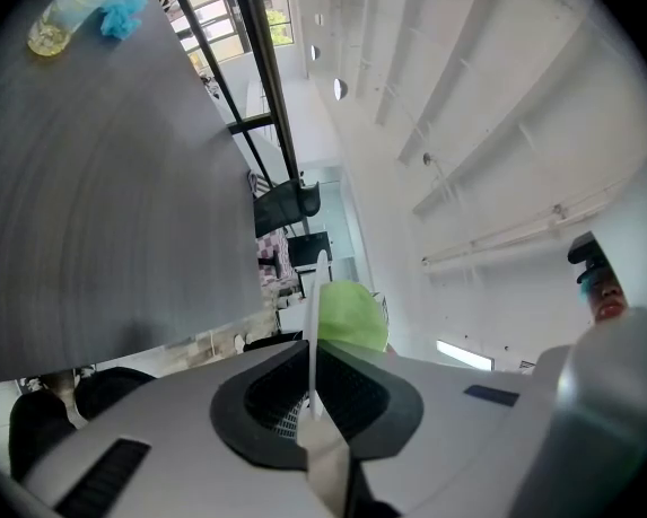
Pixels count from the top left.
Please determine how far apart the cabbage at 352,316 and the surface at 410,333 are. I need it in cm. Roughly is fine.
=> 454
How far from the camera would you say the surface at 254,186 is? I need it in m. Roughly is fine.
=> 0.86
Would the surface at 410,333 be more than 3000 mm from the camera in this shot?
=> yep
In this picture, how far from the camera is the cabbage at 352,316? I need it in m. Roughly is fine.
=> 0.12
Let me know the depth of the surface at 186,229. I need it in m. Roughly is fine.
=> 0.33
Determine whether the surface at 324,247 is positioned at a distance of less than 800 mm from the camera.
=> nope
